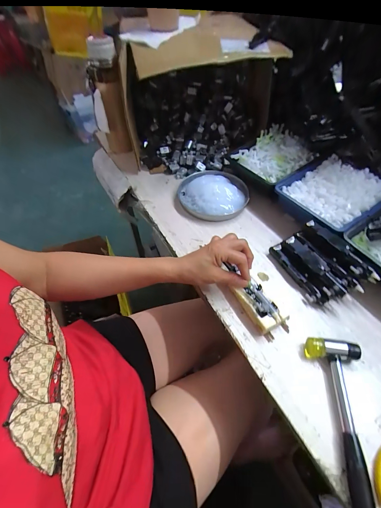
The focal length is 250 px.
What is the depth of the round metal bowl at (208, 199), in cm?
52.1
